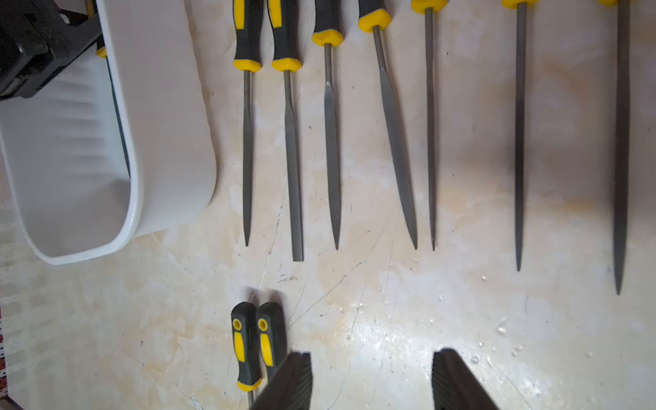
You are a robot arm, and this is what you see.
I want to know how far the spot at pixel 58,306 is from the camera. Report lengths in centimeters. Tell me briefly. The depth of the spot at pixel 58,306 is 41.4cm.
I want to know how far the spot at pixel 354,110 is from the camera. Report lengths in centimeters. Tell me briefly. The depth of the spot at pixel 354,110 is 18.2cm.
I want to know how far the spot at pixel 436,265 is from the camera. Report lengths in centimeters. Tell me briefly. The depth of the spot at pixel 436,265 is 16.5cm.
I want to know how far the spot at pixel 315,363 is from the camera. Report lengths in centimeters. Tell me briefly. The depth of the spot at pixel 315,363 is 21.7cm.
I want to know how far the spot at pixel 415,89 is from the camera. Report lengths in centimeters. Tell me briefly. The depth of the spot at pixel 415,89 is 16.2cm.
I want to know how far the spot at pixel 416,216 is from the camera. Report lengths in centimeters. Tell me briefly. The depth of the spot at pixel 416,216 is 16.8cm.
